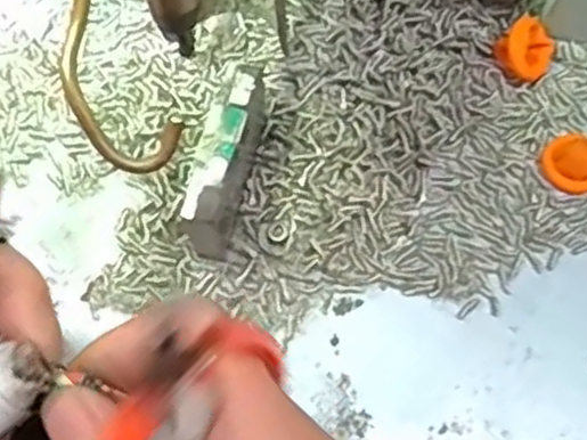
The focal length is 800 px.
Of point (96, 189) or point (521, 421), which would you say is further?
point (96, 189)

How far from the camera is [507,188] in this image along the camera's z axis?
10.34 inches

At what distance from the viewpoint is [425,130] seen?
26.6 cm

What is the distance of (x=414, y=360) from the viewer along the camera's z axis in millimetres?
246

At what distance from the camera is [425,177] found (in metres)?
0.26

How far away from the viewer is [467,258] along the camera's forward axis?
0.837ft

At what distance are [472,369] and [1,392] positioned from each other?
0.450 feet

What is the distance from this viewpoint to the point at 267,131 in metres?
0.26

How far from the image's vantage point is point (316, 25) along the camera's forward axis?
27.6cm

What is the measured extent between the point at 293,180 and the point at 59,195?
0.256 ft

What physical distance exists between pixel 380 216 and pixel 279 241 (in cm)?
3.3

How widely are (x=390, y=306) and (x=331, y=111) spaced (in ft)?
0.22

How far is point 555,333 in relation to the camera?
0.815 ft

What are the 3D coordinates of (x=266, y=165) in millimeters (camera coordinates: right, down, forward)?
(-9, -17, 258)

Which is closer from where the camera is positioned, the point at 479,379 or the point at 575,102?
the point at 479,379

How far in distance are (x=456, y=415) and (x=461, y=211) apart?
6.4cm

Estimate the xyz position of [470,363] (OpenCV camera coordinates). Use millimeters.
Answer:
(53, 43, 245)

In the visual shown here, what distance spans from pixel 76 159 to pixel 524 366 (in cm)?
15.7

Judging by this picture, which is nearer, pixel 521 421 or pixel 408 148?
pixel 521 421

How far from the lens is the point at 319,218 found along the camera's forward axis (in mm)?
255

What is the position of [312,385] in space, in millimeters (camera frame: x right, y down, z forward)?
(6, 50, 243)
